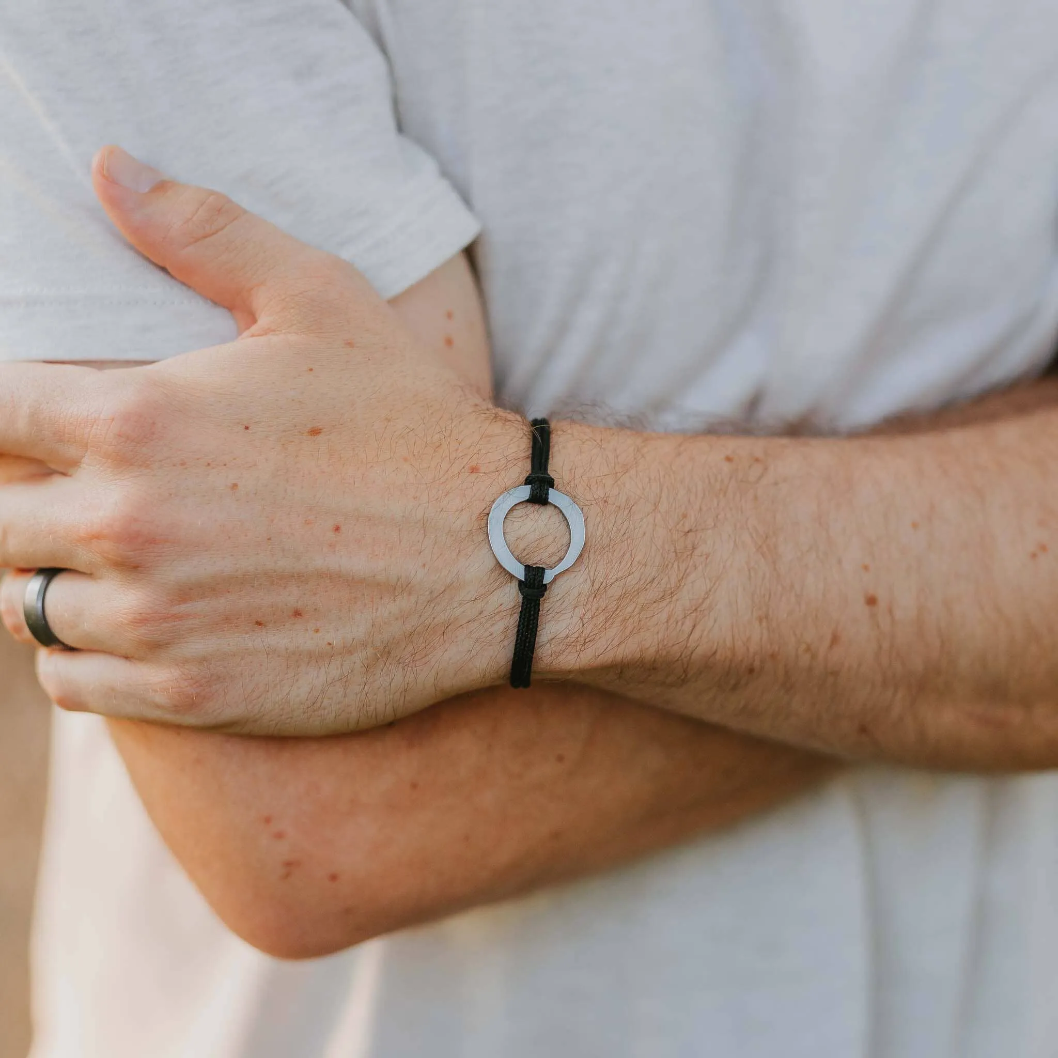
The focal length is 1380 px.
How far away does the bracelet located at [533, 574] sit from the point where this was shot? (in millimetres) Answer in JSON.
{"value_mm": 334}
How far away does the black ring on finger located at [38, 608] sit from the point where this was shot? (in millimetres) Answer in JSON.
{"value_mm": 341}
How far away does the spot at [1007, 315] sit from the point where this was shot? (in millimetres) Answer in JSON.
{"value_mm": 396}
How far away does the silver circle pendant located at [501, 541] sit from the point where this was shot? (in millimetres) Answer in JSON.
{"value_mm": 335}
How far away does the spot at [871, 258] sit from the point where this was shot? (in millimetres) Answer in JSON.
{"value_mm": 389}
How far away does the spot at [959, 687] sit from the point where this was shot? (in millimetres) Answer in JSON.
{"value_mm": 353}
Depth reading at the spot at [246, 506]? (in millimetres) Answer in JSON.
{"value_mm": 326}
